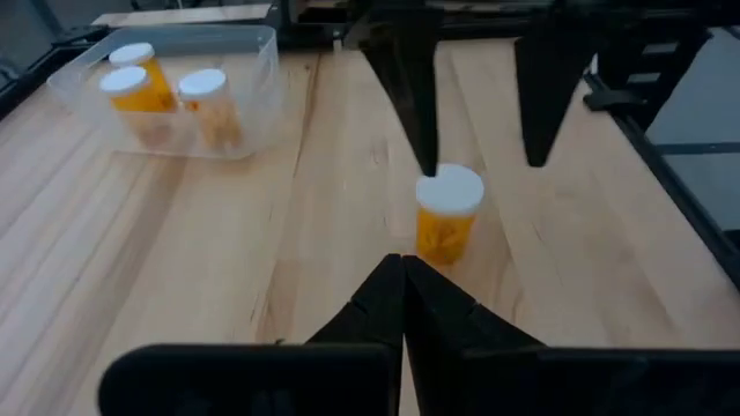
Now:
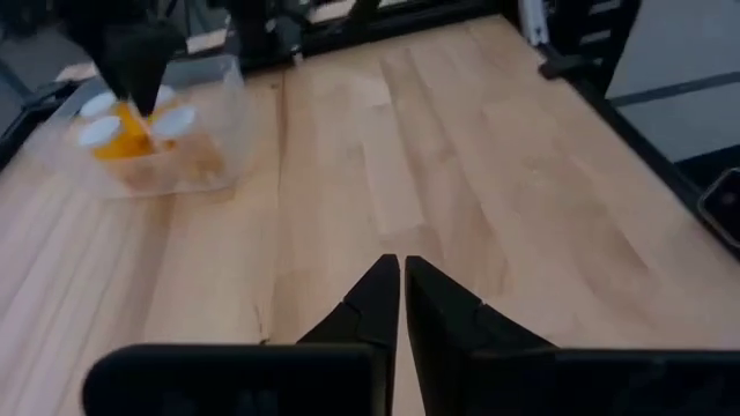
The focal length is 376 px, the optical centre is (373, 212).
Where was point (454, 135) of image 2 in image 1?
[486, 150]
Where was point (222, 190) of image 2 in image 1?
[237, 162]
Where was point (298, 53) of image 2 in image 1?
[339, 39]
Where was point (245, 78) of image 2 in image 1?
[281, 54]
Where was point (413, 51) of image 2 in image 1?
[455, 58]
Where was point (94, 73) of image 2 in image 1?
[130, 22]
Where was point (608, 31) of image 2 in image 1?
[658, 74]
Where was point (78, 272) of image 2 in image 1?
[74, 219]
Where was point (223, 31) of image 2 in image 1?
[267, 5]
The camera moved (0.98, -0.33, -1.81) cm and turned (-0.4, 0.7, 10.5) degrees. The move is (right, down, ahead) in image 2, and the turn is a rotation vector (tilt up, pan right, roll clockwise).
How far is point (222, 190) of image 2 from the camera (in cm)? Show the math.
In image 1: (237, 162)
Lens distortion: small
Corrected for the turn = (237, 162) rotated by (0.4, -0.7, -10.5) degrees = (225, 185)
Disparity in y = 185 - 190 = -5 px, too small to triangulate
Depth by eye ≈ 41.0 cm
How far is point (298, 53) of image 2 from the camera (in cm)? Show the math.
In image 1: (339, 39)
Lens distortion: small
Corrected for the turn = (339, 39) rotated by (0.4, -0.7, -10.5) degrees = (303, 45)
Disparity in y = 45 - 53 = -8 px, too small to triangulate
Depth by eye ≈ 56.1 cm
